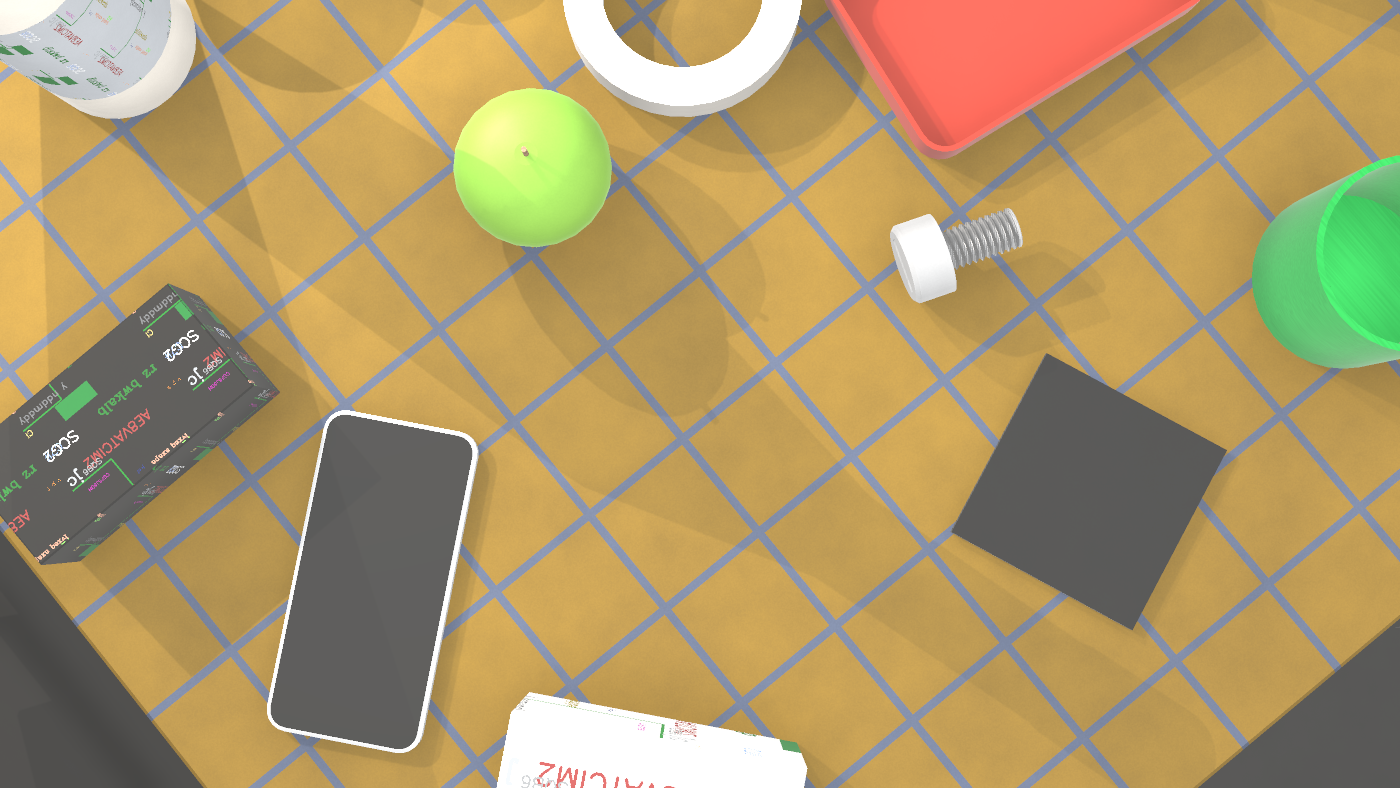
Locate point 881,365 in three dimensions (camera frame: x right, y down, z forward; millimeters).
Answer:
(86, -13, 836)

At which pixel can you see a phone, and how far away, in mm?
[373,582], 822 mm

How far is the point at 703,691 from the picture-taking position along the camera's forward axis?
2.712 ft

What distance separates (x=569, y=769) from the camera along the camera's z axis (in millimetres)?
744

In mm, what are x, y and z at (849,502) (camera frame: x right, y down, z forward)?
(70, 51, 832)

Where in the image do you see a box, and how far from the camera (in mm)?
(124, 425), 784 mm

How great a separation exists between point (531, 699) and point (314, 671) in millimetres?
104

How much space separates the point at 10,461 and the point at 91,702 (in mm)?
141

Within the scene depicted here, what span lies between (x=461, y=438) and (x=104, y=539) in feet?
0.57

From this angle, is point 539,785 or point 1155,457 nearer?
point 539,785

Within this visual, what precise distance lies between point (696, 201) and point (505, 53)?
0.381ft

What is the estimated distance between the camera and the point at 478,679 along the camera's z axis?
0.83m

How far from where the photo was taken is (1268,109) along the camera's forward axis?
0.84 m

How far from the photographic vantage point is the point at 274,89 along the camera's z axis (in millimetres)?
844

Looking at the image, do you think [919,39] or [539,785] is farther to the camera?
[919,39]

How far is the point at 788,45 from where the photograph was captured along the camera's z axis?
82.8cm

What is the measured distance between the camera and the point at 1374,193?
32.45 inches

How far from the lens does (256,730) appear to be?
82.6cm

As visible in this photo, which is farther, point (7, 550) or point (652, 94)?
point (7, 550)
